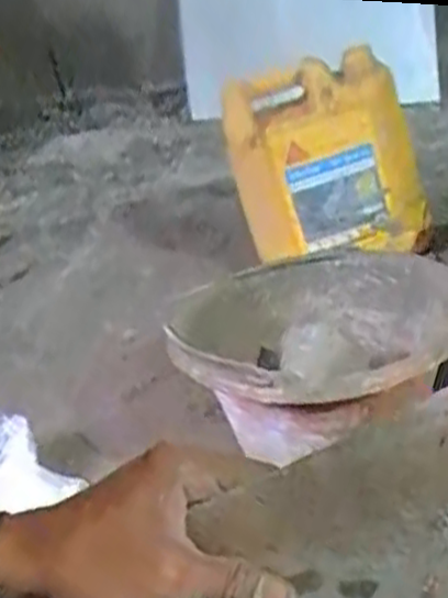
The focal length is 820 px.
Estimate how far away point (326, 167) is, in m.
1.05
